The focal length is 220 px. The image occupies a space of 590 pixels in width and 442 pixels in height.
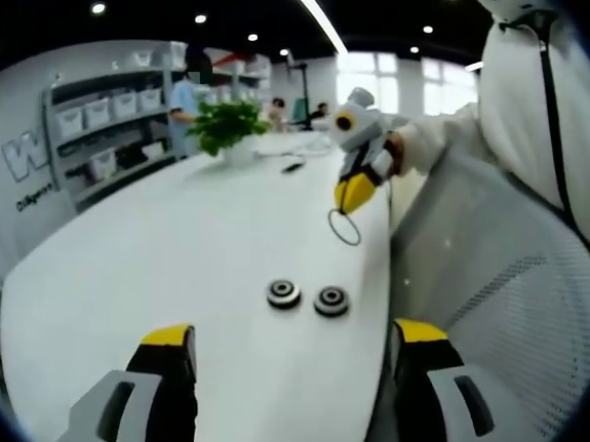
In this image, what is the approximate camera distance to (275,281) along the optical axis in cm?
27.1

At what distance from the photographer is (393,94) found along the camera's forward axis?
395.0cm

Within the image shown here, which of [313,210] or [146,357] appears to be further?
[313,210]

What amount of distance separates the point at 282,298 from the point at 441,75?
5.568m

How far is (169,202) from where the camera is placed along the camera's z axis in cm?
60.6

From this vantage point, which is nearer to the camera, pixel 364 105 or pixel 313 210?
pixel 364 105

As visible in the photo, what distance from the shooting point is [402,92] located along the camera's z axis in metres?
3.837

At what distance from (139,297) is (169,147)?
283.4 cm

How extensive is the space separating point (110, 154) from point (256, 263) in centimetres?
232.0

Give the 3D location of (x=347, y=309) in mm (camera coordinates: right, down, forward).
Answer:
(64, 107, 245)

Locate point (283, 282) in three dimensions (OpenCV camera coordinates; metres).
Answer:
(-0.014, 0.078, 0.268)

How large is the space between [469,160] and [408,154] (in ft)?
0.334

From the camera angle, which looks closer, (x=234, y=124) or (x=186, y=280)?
(x=186, y=280)

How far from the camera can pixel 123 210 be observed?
600 millimetres

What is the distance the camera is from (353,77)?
4.129 meters

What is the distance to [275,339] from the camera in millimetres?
215

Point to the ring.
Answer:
(343,227)

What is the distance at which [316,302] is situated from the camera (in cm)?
24.2
